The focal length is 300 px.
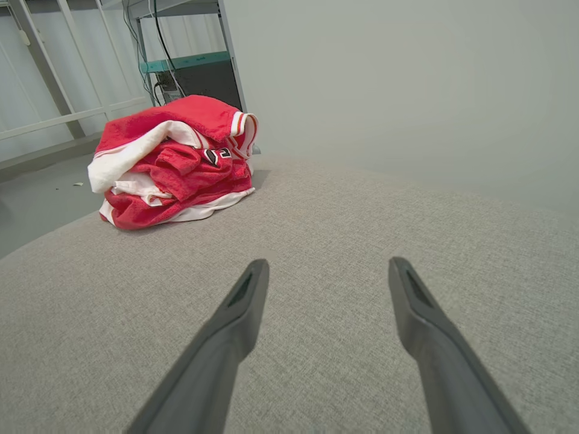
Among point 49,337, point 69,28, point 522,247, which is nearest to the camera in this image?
point 522,247

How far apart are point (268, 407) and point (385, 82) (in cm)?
64.2

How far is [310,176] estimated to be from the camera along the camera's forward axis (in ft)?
1.379

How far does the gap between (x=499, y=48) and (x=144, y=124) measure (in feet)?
1.768

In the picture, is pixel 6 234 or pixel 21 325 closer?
pixel 21 325

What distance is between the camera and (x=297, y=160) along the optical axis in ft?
1.644

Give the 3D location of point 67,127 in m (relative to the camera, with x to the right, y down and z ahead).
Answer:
(-1.477, -0.595, 2.184)

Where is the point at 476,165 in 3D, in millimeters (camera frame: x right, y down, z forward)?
(366, -103, 552)

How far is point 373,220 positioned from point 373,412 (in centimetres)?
18.0

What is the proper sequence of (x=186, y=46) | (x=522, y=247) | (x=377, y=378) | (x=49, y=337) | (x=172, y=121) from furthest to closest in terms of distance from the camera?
1. (x=186, y=46)
2. (x=172, y=121)
3. (x=49, y=337)
4. (x=522, y=247)
5. (x=377, y=378)

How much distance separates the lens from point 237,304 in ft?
0.278

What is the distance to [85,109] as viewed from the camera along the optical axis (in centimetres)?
220.0

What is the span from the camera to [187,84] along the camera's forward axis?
1661mm

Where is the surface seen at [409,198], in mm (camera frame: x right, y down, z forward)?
(133, -21, 320)

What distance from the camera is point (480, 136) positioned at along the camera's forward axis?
0.527 meters

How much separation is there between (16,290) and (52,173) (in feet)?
6.438

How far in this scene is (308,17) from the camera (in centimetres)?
68.8

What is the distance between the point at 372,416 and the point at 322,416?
0.080 ft

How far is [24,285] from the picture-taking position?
31.8cm

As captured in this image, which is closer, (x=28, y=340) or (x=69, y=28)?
(x=28, y=340)

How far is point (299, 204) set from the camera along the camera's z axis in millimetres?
338

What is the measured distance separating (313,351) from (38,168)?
2.460m

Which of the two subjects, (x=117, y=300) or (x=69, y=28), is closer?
(x=117, y=300)
